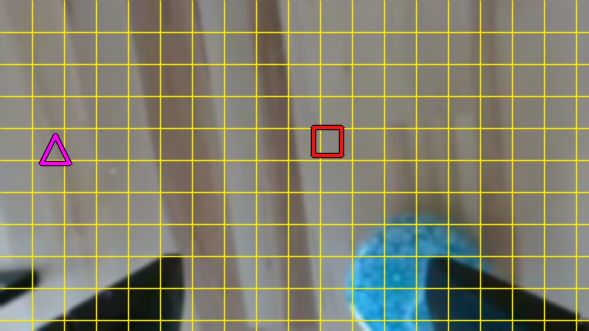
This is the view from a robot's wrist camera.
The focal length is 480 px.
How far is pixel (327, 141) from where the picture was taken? 272 millimetres.
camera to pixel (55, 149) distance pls 323 millimetres.
